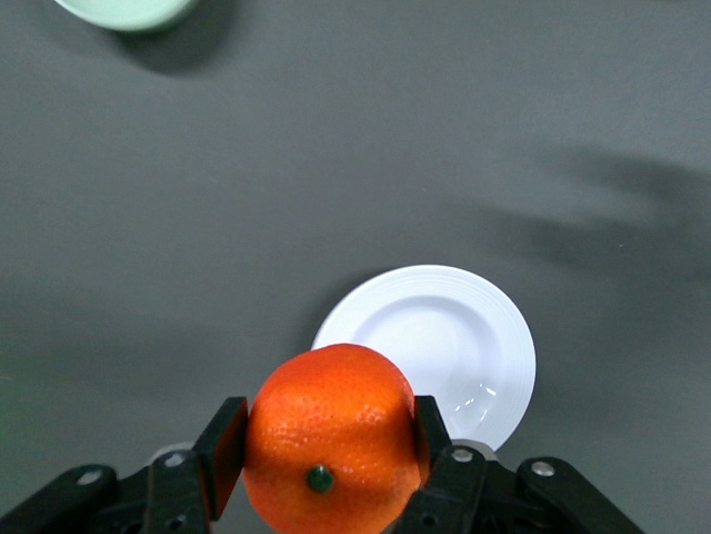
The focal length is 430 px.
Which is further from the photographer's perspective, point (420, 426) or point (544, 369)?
point (544, 369)

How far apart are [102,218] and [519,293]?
41.1 centimetres

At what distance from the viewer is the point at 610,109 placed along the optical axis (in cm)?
41.5

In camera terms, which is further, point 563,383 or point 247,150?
point 563,383

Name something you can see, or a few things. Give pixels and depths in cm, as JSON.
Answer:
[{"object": "pale plate", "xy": [444, 346], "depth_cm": 44.2}, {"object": "orange", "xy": [331, 435], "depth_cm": 13.7}]

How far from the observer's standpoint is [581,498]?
9.4cm

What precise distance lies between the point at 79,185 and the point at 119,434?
249 millimetres

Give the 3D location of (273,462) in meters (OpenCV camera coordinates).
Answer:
(-0.028, 0.062, 0.139)

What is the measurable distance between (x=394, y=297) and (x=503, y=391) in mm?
156

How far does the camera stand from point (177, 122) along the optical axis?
0.386 metres

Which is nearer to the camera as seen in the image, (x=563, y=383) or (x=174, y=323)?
(x=174, y=323)

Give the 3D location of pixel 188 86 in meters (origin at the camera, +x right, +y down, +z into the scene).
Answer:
(-0.152, -0.165, 0.380)

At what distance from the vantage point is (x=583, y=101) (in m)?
0.411

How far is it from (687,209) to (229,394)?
506 millimetres

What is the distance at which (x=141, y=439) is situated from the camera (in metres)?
0.438

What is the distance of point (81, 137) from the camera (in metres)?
0.382

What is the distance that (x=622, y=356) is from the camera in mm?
464

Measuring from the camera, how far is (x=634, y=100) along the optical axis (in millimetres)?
415
